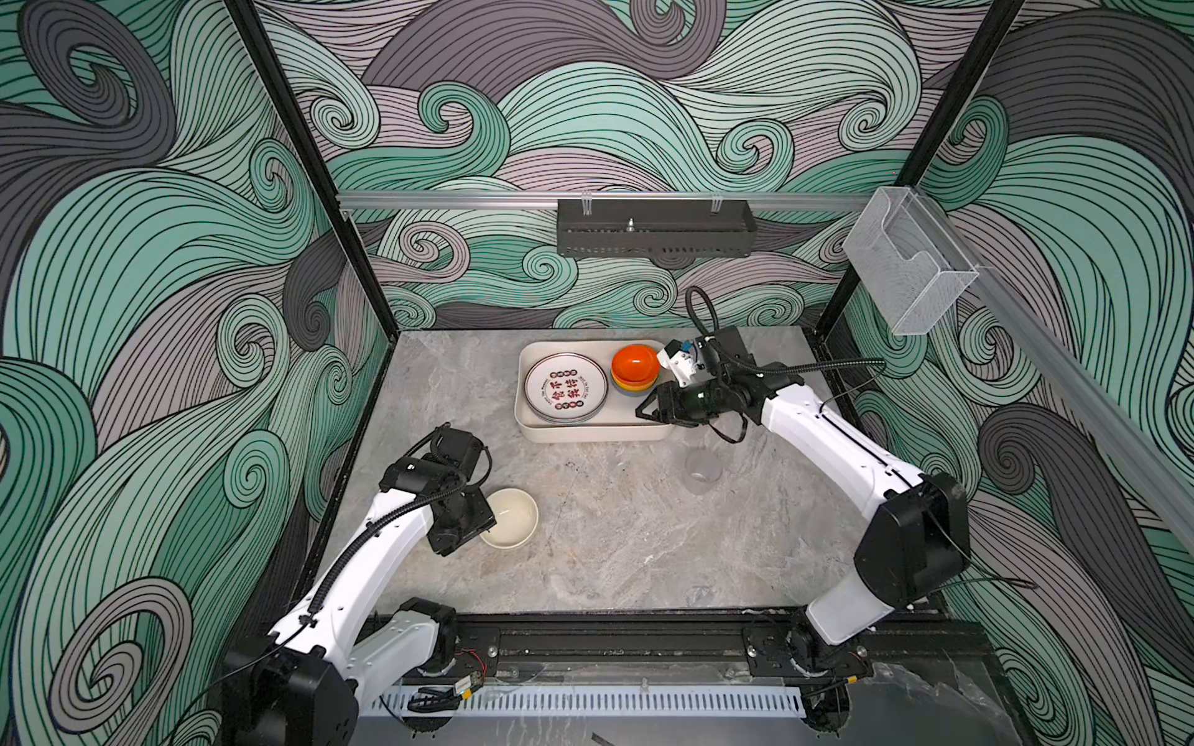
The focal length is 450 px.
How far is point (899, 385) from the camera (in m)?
1.00
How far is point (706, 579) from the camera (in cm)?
83.0
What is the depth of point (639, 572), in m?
0.84
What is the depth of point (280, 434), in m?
0.83
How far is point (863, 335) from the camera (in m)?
1.12
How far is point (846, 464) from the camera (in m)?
0.50
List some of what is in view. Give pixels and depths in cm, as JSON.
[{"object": "clear plastic cup", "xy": [701, 473], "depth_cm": 96.5}, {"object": "white slotted cable duct", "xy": [632, 700], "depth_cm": 71.0}, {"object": "black base rail", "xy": [673, 648], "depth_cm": 75.5}]
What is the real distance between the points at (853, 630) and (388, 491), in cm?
60.9
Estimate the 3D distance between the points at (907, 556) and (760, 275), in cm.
84.7
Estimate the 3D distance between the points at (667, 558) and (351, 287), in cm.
93.6
